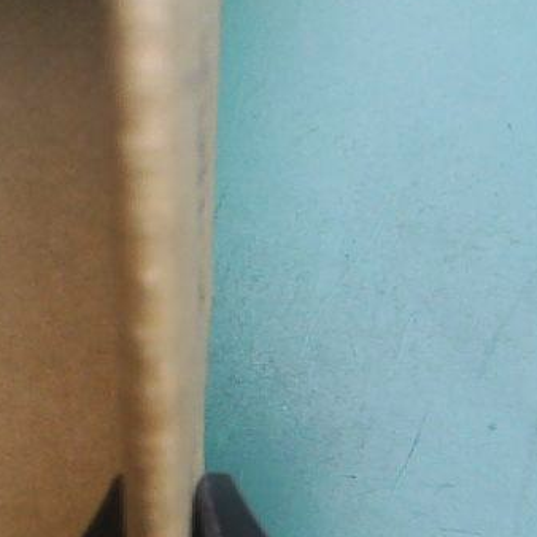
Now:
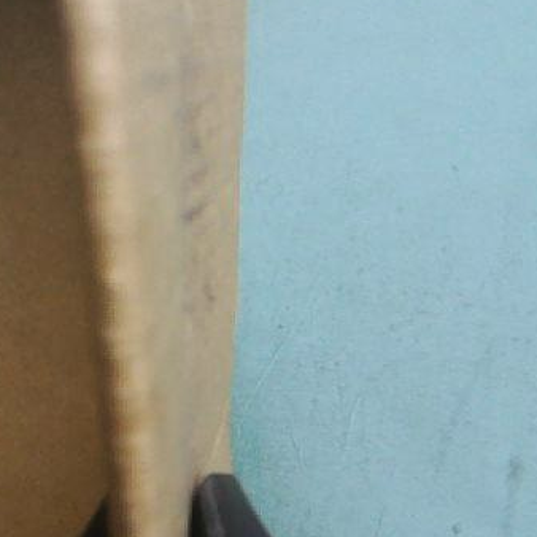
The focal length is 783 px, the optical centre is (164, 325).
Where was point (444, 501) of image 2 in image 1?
[483, 403]
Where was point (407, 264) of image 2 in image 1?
[462, 206]
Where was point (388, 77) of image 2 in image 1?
[454, 48]
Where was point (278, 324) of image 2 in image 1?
[346, 254]
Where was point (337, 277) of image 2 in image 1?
[399, 216]
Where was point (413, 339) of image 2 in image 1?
[464, 268]
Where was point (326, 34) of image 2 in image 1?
[401, 12]
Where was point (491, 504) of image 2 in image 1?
[525, 407]
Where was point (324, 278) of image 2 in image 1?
[388, 217]
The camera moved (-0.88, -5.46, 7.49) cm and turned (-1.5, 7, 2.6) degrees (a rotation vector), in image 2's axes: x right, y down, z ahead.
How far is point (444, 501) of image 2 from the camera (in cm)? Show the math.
Match in image 1: (483, 403)
Lens distortion: small
Corrected for the turn = (483, 403) rotated by (1.5, -7, -2.6) degrees = (378, 368)
Disparity in y = 368 − 501 = -133 px
Pixels from centre = 368 − 325 = 43 px
Depth = (focal length × move down − pixels from centre × move ahead) ÷ disparity = (783 × (-5.46) − 43 × 7.49) ÷ (-133) = (-4275.18 − 322.07) ÷ (-133) = -4597.25 ÷ (-133) = 34.6 cm
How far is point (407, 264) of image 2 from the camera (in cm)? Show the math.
Match in image 1: (462, 206)
Lens distortion: small
Corrected for the turn = (462, 206) rotated by (1.5, -7, -2.6) degrees = (352, 179)
Disparity in y = 179 − 264 = -85 px
Pixels from centre = 179 − 325 = -146 px
Depth = (focal length × move down − pixels from centre × move ahead) ÷ disparity = (783 × (-5.46) − (-146) × 7.49) ÷ (-85) = (-4275.18 − (-1093.54)) ÷ (-85) = -3181.64 ÷ (-85) = 37.4 cm
